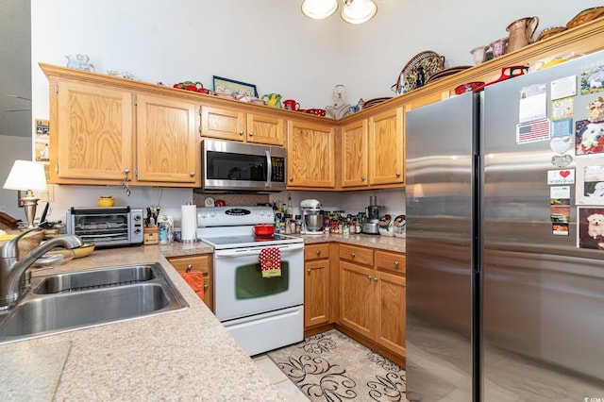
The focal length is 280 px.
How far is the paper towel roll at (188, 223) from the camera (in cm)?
235.9
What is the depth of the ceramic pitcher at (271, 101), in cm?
283.4
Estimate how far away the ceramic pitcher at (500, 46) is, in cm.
186.6
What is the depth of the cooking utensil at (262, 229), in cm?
270.3
